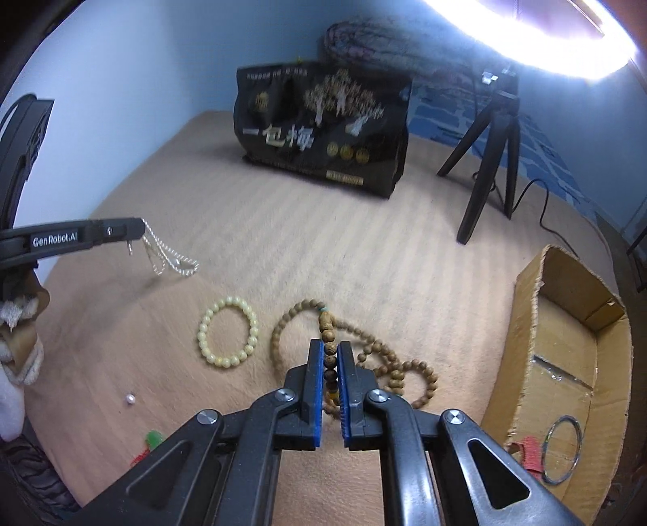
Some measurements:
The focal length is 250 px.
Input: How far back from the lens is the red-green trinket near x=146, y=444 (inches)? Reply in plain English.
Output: The z-distance from the camera to the red-green trinket near x=146, y=444 is 5.5 in.
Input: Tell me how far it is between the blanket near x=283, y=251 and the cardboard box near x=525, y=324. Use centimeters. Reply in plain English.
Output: The segment joining the blanket near x=283, y=251 and the cardboard box near x=525, y=324 has a length of 22.5 cm.
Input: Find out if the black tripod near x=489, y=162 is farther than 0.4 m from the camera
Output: No
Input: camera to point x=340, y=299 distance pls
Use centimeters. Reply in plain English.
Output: The range from the camera to point x=340, y=299 is 21.1 cm.
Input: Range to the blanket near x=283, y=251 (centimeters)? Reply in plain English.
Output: Looking through the camera, the blanket near x=283, y=251 is about 24.0 cm away.
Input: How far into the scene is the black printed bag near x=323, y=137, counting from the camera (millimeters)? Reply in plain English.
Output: The distance between the lens and the black printed bag near x=323, y=137 is 258 mm.
